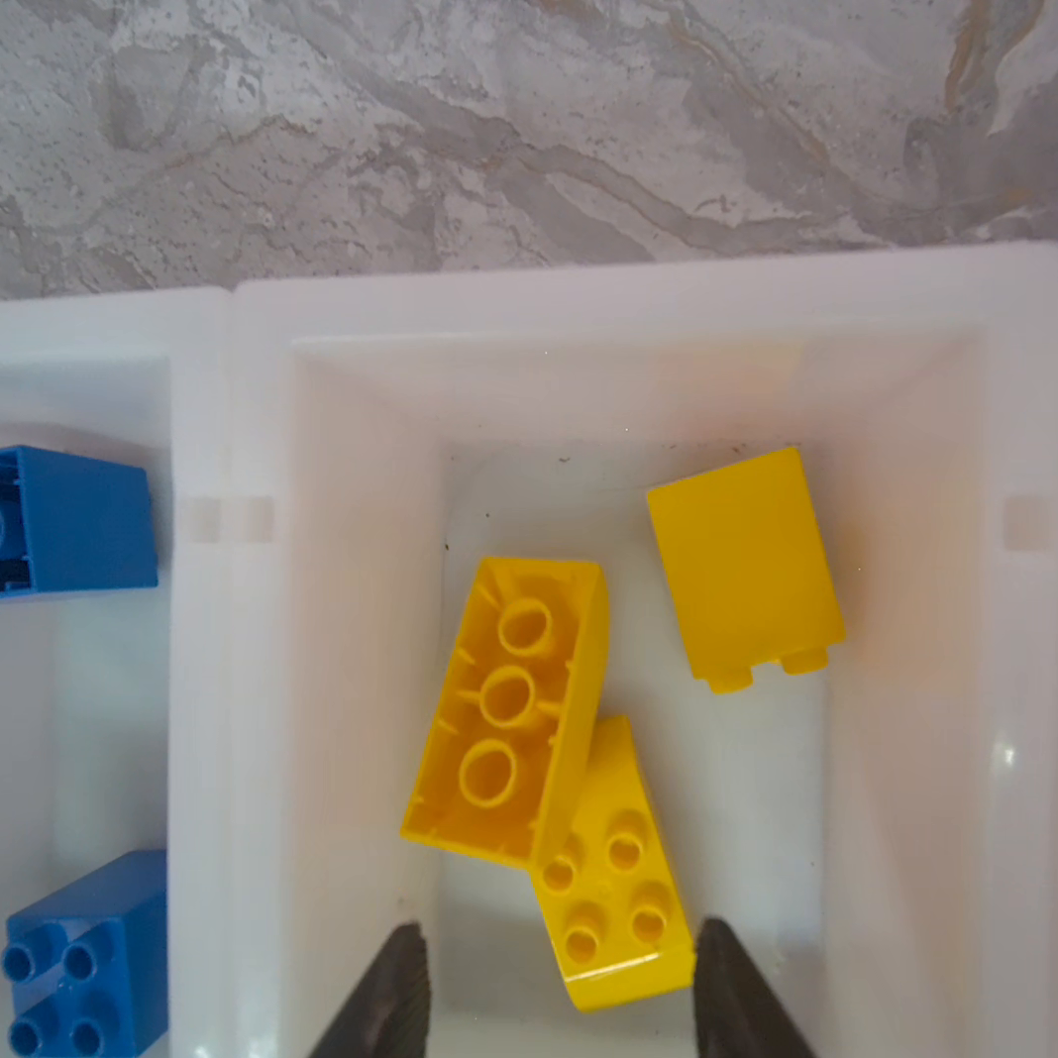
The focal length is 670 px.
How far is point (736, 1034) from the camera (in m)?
0.07
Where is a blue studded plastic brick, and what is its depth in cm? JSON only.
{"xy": [84, 959], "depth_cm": 15.4}
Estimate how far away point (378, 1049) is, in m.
0.07
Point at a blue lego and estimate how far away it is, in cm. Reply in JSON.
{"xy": [26, 522], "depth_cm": 15.1}
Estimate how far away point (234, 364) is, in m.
0.10
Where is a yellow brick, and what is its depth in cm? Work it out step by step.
Position in the image: (507, 745)
Edge pixels: (477, 857), (560, 562)
Size in pixels = √((560 - 477)² + (857 - 562)²) = 306 px
True size ≈ 5.7 cm
Depth = focal length × true size / size in pixels = 670 × 5.7 / 306 = 12.5 cm
